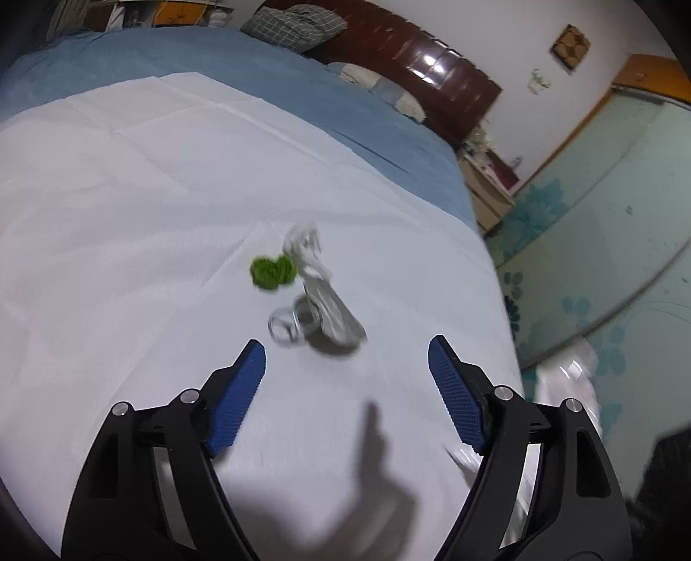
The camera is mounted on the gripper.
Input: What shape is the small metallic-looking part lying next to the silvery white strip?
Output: Round, like a ring
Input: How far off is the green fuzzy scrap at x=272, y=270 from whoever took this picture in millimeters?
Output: 183 mm
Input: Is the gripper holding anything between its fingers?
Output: No, the gripper is open and isn't holding anything.
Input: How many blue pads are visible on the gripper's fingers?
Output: There are two blue pads, one on each finger.
